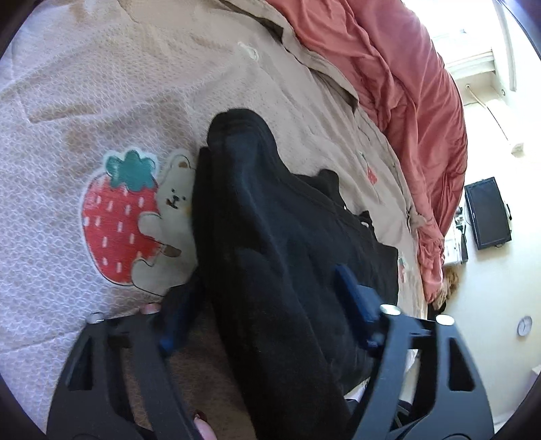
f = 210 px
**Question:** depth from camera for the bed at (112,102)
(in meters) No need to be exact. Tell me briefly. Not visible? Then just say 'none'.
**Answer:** Looks like 0.08 m.

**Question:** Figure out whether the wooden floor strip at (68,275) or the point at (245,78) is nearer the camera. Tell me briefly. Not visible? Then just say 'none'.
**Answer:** none

